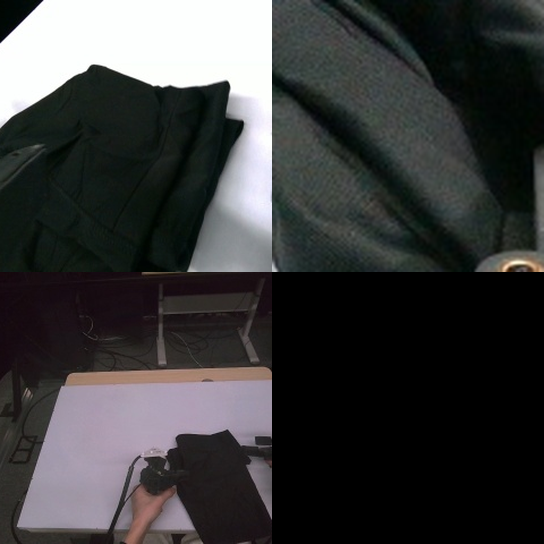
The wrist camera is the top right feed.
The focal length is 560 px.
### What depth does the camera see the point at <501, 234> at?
9.2 centimetres

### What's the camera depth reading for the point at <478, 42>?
10.3 centimetres

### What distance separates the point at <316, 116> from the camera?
9.5 centimetres

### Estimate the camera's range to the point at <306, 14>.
9.9 centimetres

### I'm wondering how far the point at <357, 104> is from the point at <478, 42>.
2.6 centimetres

